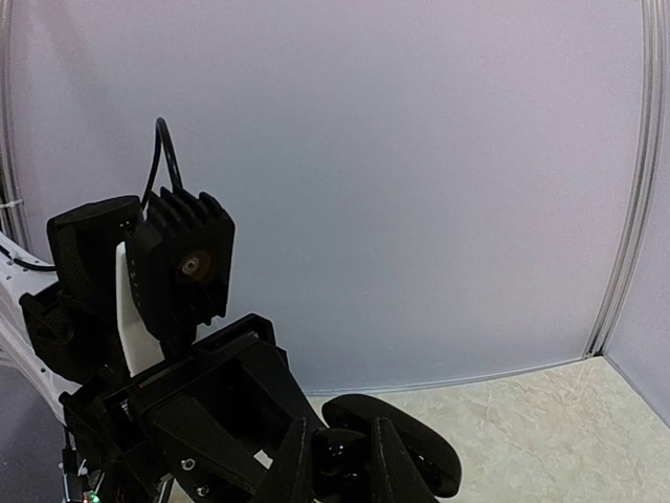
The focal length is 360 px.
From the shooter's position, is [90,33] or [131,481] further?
[90,33]

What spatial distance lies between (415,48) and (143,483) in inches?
18.58

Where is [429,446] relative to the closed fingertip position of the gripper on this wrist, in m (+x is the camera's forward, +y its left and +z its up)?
(0.005, -0.028, -0.009)

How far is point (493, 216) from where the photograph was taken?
465 millimetres

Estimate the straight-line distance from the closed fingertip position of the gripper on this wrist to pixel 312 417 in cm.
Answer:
4.3

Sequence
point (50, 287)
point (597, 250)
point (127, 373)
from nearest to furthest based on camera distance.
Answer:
point (127, 373) → point (50, 287) → point (597, 250)

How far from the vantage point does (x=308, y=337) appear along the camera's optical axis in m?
0.513

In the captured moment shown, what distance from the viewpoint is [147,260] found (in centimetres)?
9.9

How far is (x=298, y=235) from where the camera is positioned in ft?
1.495

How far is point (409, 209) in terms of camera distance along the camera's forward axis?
453mm

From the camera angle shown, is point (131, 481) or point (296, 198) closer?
point (131, 481)

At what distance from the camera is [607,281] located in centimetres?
52.7

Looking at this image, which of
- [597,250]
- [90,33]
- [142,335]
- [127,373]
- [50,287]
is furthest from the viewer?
[597,250]

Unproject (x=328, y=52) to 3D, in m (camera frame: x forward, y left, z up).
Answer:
(0.373, 0.010, 0.229)

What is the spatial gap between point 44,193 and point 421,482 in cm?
57.9

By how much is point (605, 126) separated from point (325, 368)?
1.922 ft

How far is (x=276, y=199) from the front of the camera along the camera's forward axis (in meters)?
0.436

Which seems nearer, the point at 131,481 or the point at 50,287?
the point at 50,287

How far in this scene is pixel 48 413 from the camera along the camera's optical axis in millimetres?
380

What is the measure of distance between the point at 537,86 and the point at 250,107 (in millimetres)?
378

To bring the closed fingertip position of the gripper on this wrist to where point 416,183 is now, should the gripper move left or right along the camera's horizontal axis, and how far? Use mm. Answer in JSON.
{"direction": "right", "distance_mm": 99}

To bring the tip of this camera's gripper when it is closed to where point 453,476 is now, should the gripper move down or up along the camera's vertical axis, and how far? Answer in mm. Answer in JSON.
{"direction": "down", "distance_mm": 18}

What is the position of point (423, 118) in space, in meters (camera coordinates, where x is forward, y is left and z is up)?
(0.410, -0.106, 0.161)

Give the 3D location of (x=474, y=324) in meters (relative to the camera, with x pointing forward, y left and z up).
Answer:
(0.530, -0.218, -0.117)

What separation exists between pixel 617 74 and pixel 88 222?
66.9 centimetres

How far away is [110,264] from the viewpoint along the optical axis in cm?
17.7

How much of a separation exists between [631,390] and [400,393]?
16.13 inches
